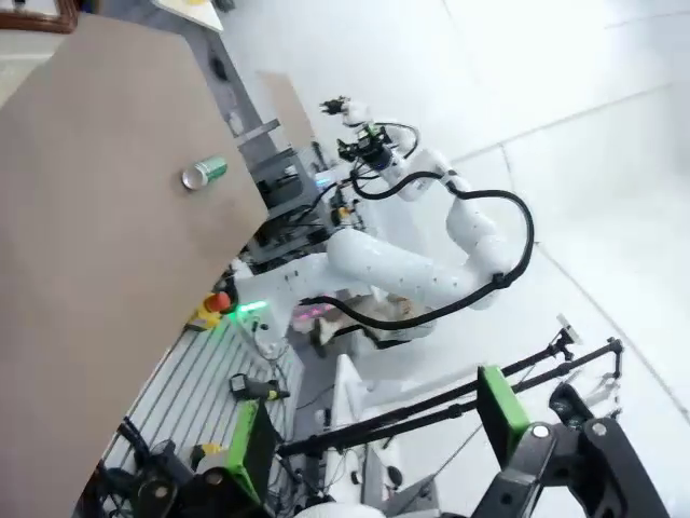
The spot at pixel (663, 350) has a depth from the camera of 209 centimetres.
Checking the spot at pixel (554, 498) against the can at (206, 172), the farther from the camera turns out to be the spot at pixel (554, 498).
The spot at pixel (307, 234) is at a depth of 281 centimetres.
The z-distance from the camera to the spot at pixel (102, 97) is 51 centimetres.
